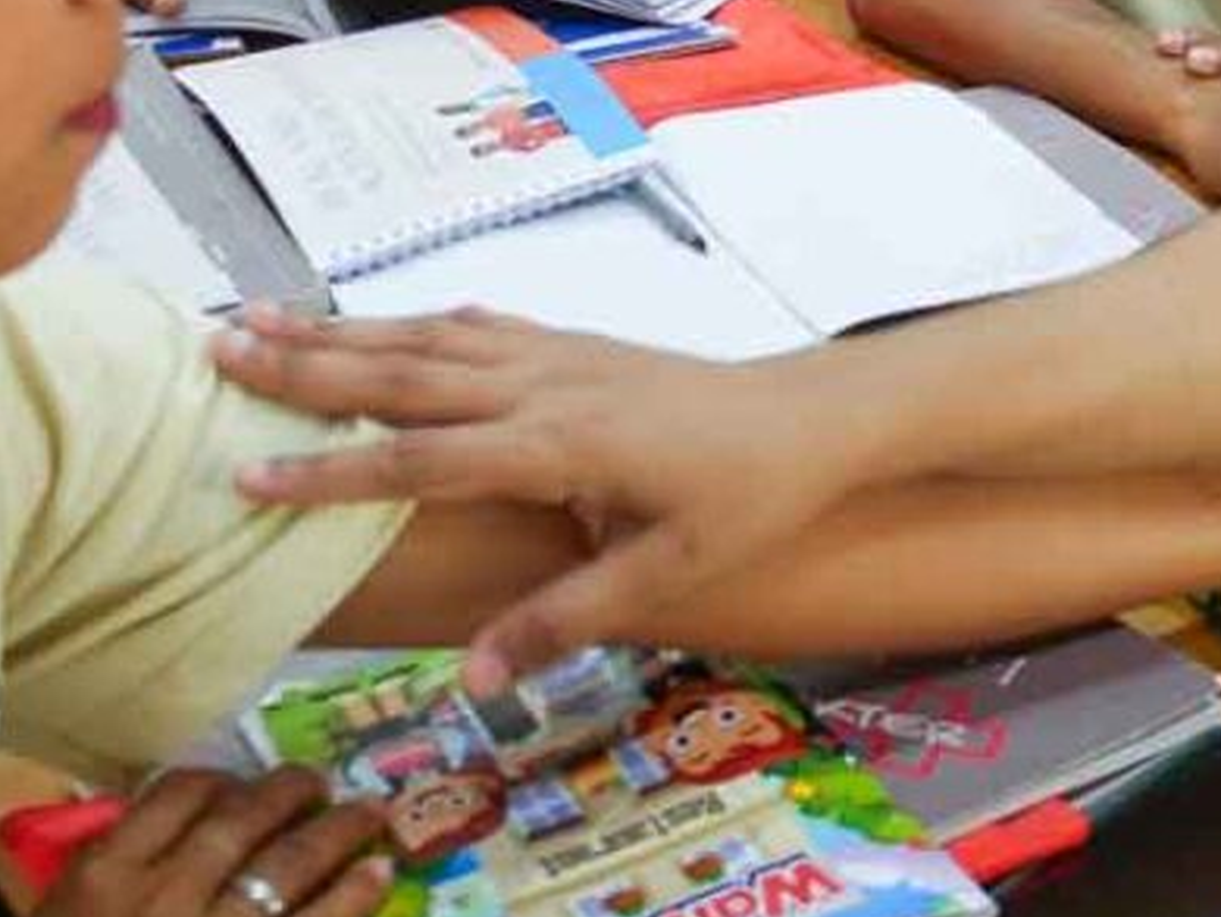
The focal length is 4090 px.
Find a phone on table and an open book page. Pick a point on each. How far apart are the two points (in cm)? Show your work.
Phone on table: pixel (1216, 855), depth ≈ 135.9 cm
Open book page: pixel (887, 201), depth ≈ 173.1 cm
Offset in the image plane ≈ 22.5 cm
Depth offset = 173.1 - 135.9 = 37.2 cm
Distance = sqrt(offset in the image plane^2 + depth offset^2) = sqrt(22.5^2 + 37.2^2) = 43.5 cm
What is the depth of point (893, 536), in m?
1.472
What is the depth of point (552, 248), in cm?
167.9
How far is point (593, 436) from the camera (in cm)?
146.5
